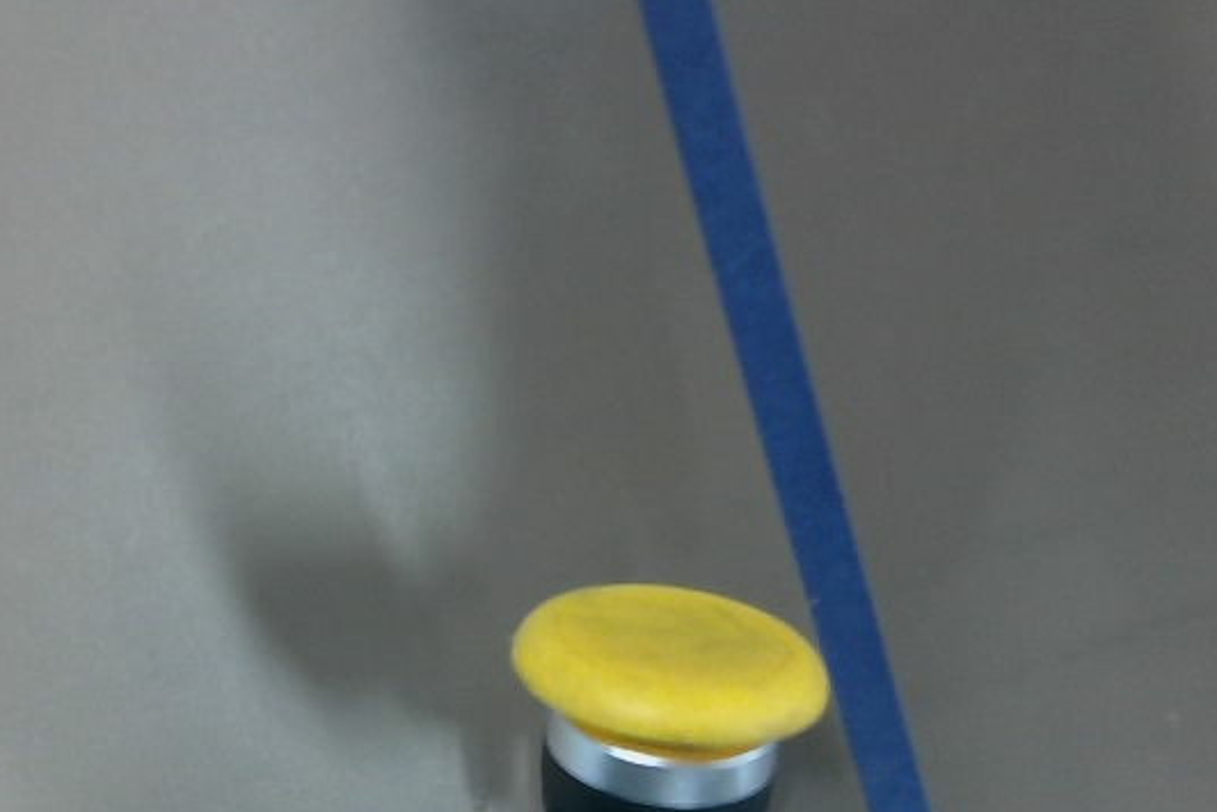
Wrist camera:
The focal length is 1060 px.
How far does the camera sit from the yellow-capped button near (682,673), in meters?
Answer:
About 0.130 m.
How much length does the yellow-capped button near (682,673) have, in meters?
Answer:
It measures roughly 0.040 m.
